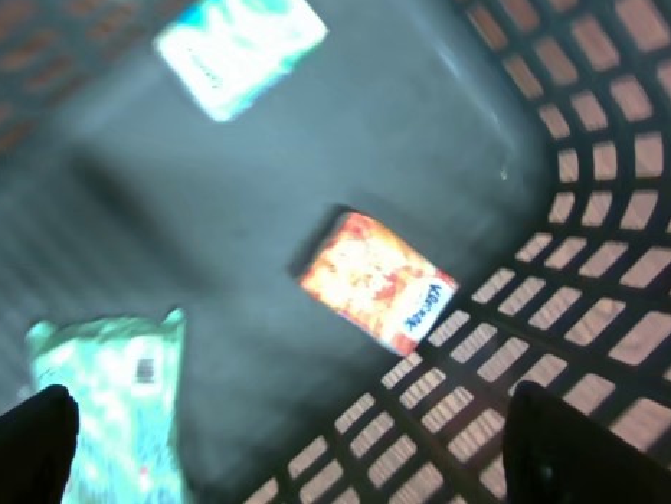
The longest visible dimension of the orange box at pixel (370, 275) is eight centimetres.
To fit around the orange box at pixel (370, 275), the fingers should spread five centimetres.
